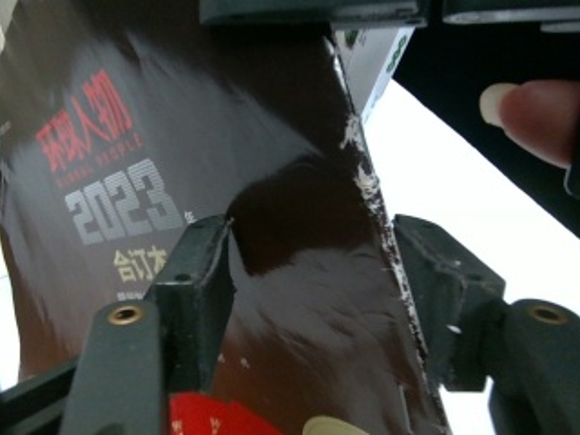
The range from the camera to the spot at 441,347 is 75 mm.
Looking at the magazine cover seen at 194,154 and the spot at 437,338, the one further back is the magazine cover seen at 194,154.
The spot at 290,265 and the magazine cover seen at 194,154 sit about 46 mm from each other.
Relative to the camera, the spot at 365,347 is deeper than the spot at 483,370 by 28 mm.
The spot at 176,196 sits 131 mm from the camera.
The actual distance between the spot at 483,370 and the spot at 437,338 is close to 9 mm.
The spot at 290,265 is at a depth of 109 mm.
